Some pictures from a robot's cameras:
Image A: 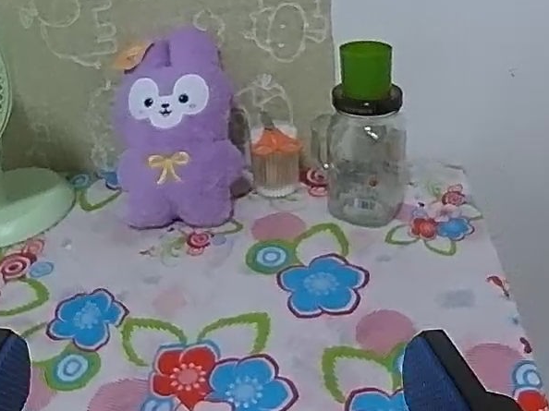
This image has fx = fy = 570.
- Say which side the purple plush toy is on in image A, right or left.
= left
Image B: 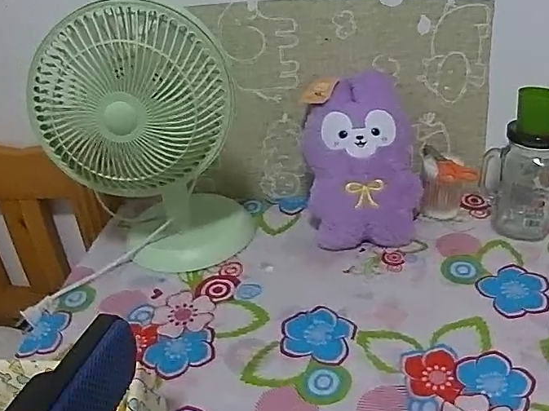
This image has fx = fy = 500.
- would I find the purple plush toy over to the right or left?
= right
